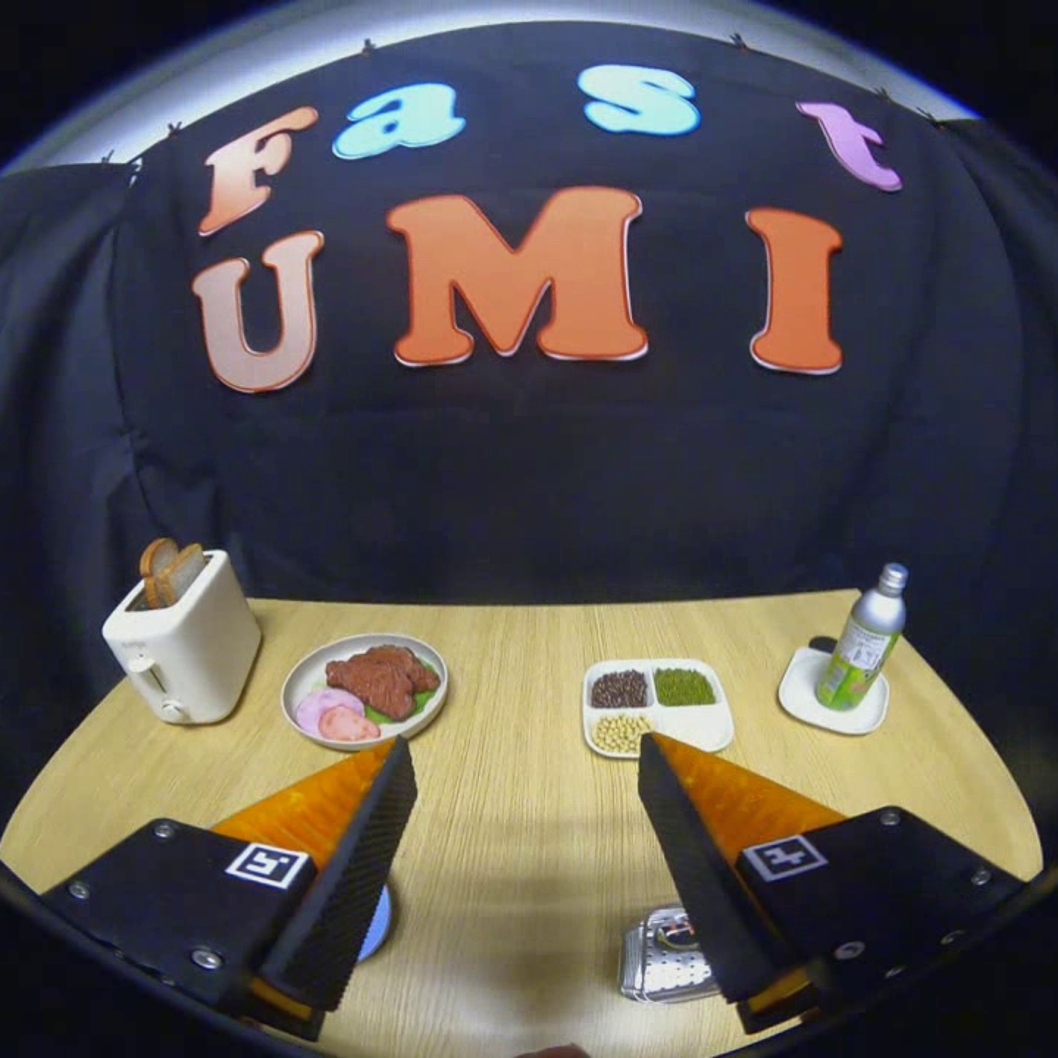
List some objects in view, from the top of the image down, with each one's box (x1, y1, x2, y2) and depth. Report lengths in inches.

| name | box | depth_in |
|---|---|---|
| orange letter | [386, 187, 648, 366] | 20.9 |
| orange letter | [745, 207, 842, 375] | 21.4 |
| orange letter | [192, 231, 325, 392] | 26.7 |
| white toaster | [103, 551, 262, 724] | 16.5 |
| silver green bottle | [816, 563, 908, 711] | 14.5 |
| white divided plate | [281, 633, 450, 751] | 21.7 |
| white divided plate | [777, 647, 889, 735] | 18.3 |
| brown meat | [326, 655, 414, 721] | 20.4 |
| white divided plate | [580, 658, 735, 758] | 17.1 |

